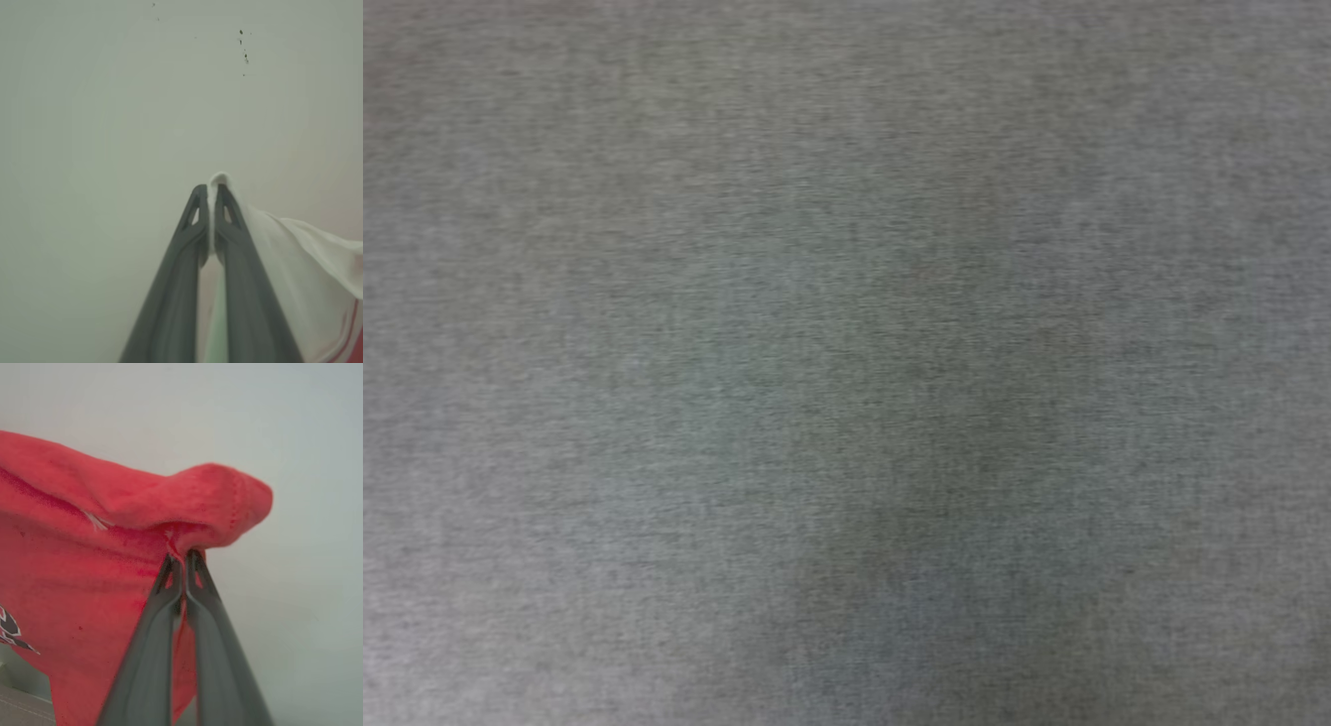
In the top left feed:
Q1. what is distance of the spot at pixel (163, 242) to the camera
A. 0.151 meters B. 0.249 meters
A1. B.

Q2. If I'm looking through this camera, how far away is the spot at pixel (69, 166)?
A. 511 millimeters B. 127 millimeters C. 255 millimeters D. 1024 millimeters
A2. C.

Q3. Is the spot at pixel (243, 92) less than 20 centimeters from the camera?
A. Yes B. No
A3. B.

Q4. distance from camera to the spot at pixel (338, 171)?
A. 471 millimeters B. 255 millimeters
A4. B.

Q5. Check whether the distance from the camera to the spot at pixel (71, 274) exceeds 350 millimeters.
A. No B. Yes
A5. A.

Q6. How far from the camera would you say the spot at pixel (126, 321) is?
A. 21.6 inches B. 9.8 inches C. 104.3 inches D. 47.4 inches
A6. B.

